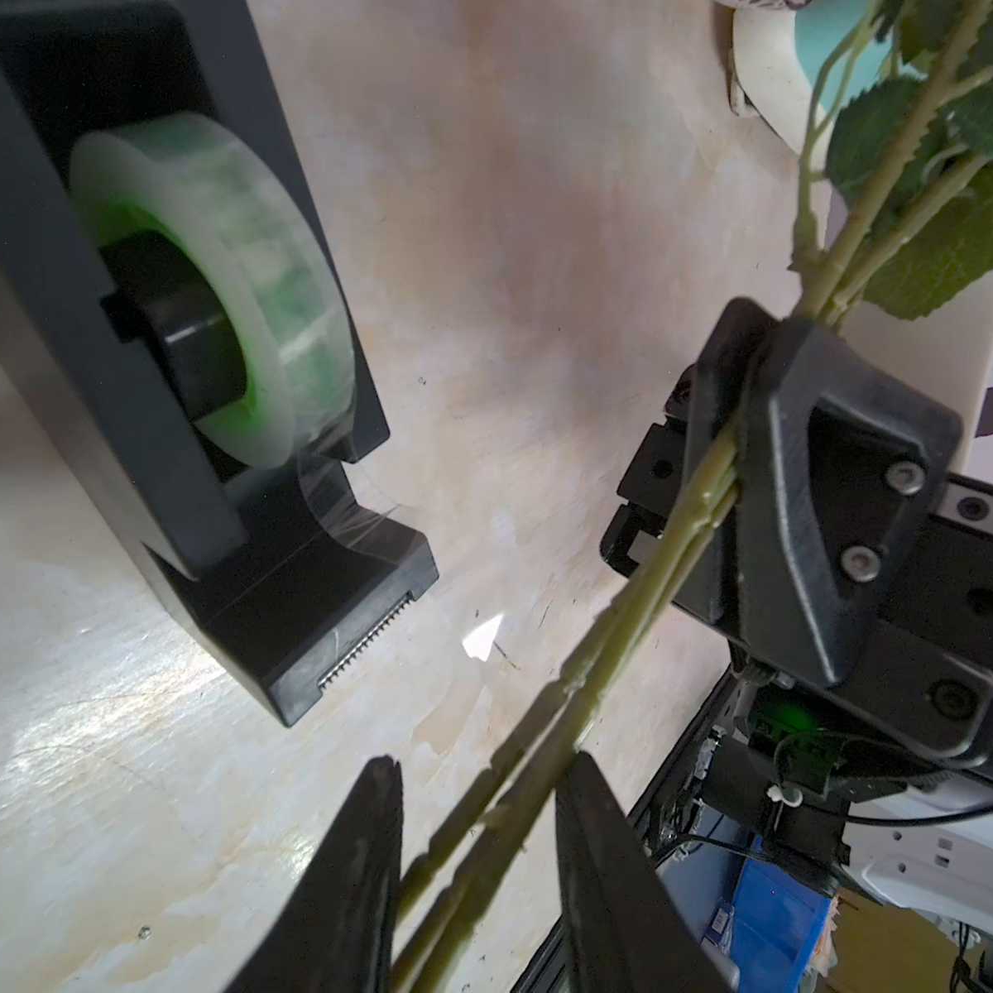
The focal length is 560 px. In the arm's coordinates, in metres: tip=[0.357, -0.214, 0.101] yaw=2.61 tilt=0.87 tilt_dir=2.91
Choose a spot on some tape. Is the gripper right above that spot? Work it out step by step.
Tape: at (170, 177)
Where the gripper would land: (471, 791)
Gap right in the picture ≈ -0.029 m
Gap up in the picture ≈ 0.089 m
Picture right, in the arm's axes = (cos(yaw), sin(yaw)) = (cos(2.61), sin(2.61)) = (-0.862, 0.507)
Picture up, in the arm's axes = (-sin(yaw), cos(yaw)) = (-0.507, -0.862)
Move = gap right × picture right + gap up × picture up = -0.029 × (-0.862, 0.507) + 0.089 × (-0.507, -0.862) = (-0.020, -0.091) m
Target = tip + move = (0.357, -0.214) + (-0.020, -0.091) = (0.337, -0.305) m
Distance to move = √((-0.020)² + (-0.091)²) = 0.093 m
Lined up (within 0.02 m)? 0.093 ≥ 0.02, so no
